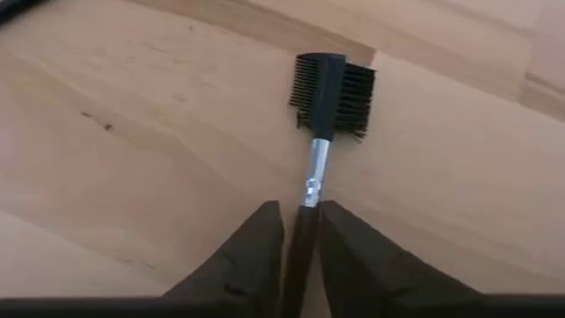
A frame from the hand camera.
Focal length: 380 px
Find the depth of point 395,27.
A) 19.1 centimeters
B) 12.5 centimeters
B
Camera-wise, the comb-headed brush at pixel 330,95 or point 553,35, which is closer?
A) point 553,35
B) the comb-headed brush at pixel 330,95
B
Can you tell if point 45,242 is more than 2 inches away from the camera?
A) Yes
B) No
A
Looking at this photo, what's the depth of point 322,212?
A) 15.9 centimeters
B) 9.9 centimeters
B
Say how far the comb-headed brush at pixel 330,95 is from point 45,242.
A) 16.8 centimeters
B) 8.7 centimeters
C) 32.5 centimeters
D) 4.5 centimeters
B
